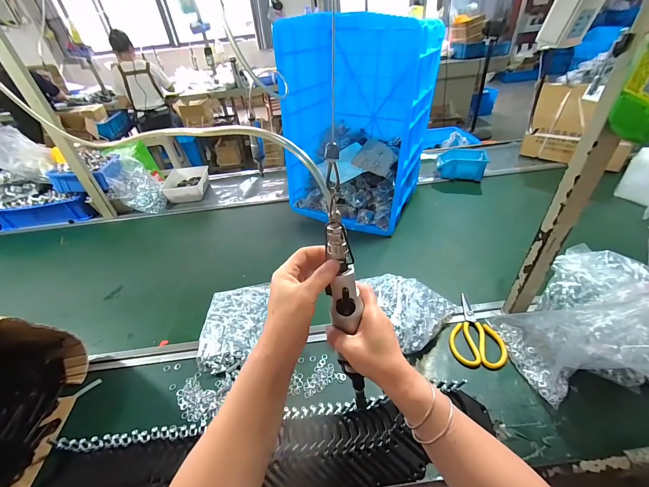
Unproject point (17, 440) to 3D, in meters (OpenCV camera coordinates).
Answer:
(-0.527, 0.338, 0.494)

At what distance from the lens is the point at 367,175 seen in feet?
3.159

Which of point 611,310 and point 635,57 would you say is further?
point 611,310

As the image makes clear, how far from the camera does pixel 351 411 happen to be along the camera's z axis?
50.5cm

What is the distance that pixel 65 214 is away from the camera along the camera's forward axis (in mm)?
1132

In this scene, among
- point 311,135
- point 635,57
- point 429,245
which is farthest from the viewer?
point 311,135

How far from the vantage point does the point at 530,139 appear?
124.8cm

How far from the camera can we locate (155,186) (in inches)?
46.30

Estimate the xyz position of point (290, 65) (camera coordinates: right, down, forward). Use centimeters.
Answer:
(-9.8, -51.1, 84.8)

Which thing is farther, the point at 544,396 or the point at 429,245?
the point at 429,245

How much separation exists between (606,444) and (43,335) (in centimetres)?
98.2

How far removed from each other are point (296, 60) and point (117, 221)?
88.7 cm

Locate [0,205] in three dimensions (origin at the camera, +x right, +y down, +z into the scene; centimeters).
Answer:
(-122.3, -14.3, 109.9)

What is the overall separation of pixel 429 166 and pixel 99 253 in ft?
4.344

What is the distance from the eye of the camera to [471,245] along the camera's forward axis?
0.826 m

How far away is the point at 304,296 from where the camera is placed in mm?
305

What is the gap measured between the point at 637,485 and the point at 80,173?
2.047 meters

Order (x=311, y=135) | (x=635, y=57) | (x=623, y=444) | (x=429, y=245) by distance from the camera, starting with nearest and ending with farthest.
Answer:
(x=635, y=57) < (x=623, y=444) < (x=429, y=245) < (x=311, y=135)

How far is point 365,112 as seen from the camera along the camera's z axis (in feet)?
3.416

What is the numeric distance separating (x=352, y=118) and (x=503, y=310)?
2.571ft

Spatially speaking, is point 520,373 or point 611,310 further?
point 520,373

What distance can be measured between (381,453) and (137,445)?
0.405 metres

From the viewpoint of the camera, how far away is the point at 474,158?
1.177 meters
